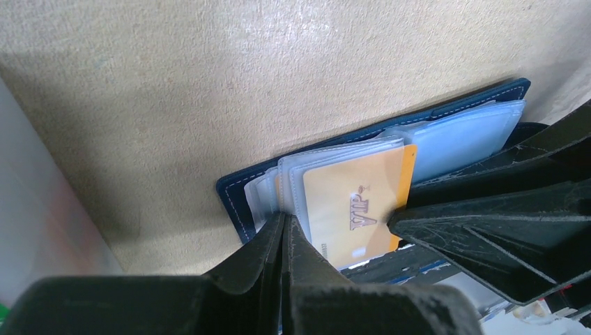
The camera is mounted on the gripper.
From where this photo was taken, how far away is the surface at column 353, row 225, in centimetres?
around 16.0 cm
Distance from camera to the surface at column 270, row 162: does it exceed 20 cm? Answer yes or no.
no
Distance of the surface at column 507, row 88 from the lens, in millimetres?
around 147 mm
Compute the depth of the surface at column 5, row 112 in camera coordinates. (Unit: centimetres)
around 7.0 cm
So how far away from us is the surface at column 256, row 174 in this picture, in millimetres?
around 124 mm
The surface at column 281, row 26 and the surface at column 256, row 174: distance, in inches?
around 2.3 in
